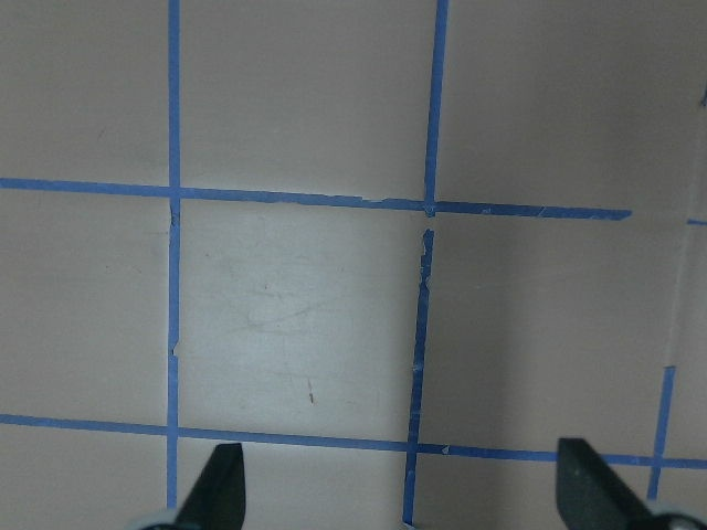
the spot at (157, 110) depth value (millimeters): 471
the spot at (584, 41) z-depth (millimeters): 451
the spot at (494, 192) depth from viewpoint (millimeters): 471
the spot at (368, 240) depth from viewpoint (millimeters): 481
